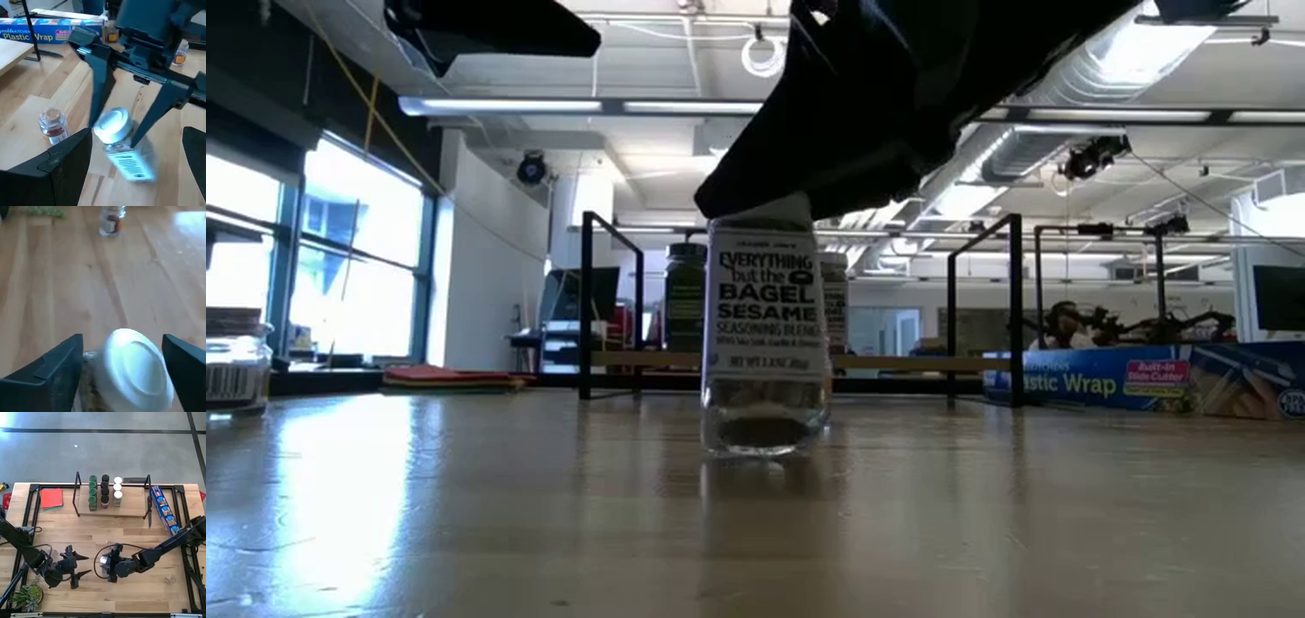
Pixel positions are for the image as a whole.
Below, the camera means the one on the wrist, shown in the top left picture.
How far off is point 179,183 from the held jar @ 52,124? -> about 0.203 m
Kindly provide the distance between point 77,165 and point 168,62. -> about 0.151 m
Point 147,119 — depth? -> about 0.186 m
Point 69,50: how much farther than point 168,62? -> about 0.357 m
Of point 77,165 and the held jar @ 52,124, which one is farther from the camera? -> the held jar @ 52,124
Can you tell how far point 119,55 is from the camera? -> about 0.208 m
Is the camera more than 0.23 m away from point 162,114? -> no
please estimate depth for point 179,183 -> about 0.255 m
